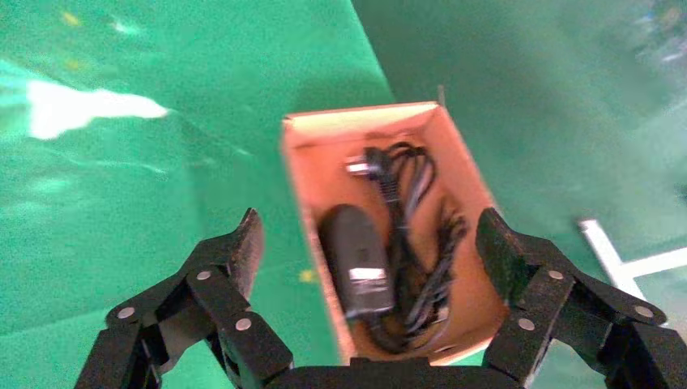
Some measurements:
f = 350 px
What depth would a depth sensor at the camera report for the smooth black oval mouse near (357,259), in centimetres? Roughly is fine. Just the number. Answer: 32
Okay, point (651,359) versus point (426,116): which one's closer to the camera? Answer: point (651,359)
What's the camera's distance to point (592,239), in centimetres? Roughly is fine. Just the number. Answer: 133
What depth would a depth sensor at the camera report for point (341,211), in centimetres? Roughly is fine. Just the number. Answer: 34
